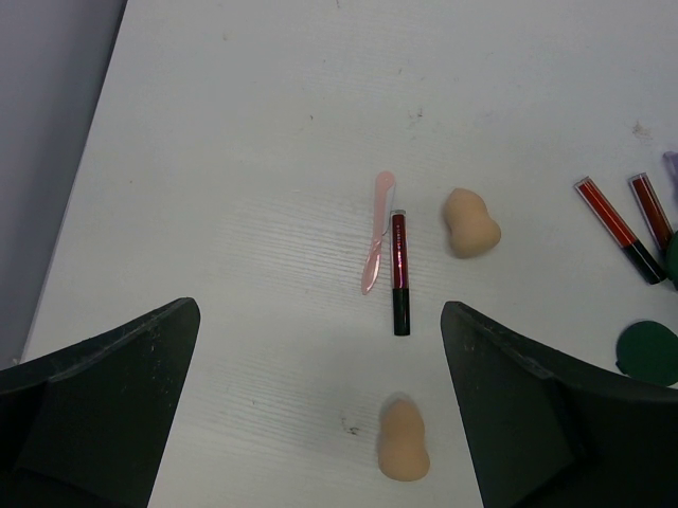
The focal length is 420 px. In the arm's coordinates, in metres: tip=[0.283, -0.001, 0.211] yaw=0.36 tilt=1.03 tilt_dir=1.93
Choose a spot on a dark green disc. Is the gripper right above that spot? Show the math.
Dark green disc: at (646, 346)
Going straight down, the gripper lands at: (328, 315)
Error right in the image ≈ 0.256 m
Error up in the image ≈ -0.024 m
Image right, in the arm's axes = (cos(yaw), sin(yaw)) = (cos(0.36), sin(0.36)) = (0.936, 0.352)
Image up, in the arm's axes = (-sin(yaw), cos(yaw)) = (-0.352, 0.936)
Move = error right × image right + error up × image up = 0.256 × (0.936, 0.352) + (-0.024) × (-0.352, 0.936) = (0.248, 0.068) m
Goal = tip + move = (0.283, -0.001) + (0.248, 0.068) = (0.531, 0.067) m
Length of the move = √(0.248² + 0.068²) = 0.257 m
Lined up (within 0.02 m)? 0.257 ≥ 0.02, so no
